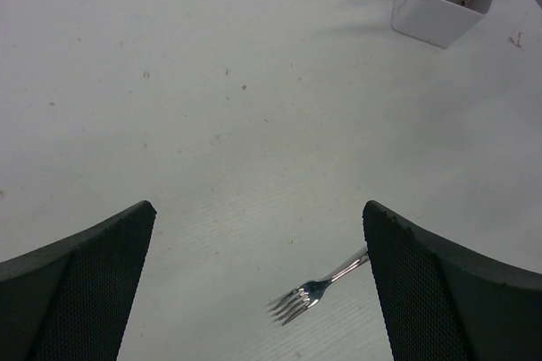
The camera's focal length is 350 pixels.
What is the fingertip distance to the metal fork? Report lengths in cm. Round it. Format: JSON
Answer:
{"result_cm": 22}
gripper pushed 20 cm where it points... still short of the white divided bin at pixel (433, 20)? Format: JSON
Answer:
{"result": true}
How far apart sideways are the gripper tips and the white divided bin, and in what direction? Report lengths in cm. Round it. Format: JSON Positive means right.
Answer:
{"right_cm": 22}
